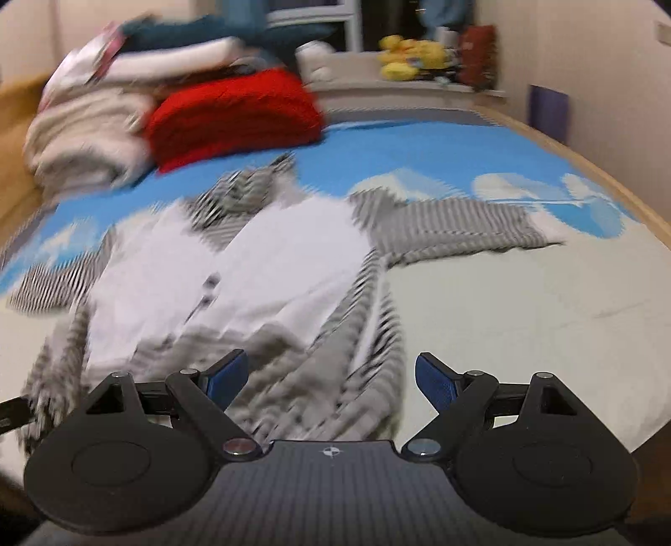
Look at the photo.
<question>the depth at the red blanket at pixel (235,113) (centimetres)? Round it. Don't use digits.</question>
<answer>Eighty-two centimetres.</answer>
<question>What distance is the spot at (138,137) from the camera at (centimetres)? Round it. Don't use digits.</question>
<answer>Eighty-four centimetres.</answer>
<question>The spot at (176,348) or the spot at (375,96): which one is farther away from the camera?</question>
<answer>The spot at (375,96).</answer>
